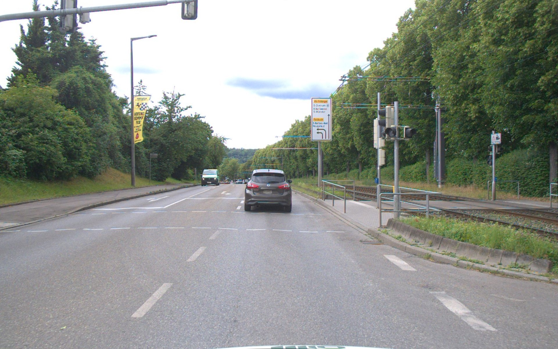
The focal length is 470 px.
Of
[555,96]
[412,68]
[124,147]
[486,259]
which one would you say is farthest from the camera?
[124,147]

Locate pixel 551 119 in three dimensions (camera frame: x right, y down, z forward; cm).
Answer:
(1266, -234, 2220)

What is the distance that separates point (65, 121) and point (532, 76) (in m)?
23.7

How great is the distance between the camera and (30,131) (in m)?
23.1

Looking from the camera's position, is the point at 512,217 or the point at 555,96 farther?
the point at 555,96

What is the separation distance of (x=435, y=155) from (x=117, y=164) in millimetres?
26255

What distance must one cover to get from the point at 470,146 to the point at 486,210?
45.7ft

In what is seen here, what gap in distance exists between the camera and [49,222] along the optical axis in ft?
47.6

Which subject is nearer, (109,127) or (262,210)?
(262,210)

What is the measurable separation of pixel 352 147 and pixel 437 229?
5180 cm

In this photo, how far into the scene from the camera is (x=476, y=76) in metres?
28.0

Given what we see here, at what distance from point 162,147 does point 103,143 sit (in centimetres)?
1962

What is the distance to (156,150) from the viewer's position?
164 ft

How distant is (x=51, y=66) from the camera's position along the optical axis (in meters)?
31.5

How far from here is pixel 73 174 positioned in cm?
2711

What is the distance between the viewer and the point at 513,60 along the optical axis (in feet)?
75.1

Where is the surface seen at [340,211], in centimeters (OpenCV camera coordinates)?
(209, 141, 1728)

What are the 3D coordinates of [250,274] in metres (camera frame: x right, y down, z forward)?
(-0.49, 1.46, 6.99)

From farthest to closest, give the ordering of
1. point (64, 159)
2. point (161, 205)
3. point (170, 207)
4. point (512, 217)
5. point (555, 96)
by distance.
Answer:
point (64, 159) → point (555, 96) → point (161, 205) → point (170, 207) → point (512, 217)

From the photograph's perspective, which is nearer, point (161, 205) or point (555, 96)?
point (161, 205)

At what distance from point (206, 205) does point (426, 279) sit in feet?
43.5

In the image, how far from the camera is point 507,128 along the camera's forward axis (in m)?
24.2

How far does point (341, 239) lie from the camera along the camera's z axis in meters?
11.0
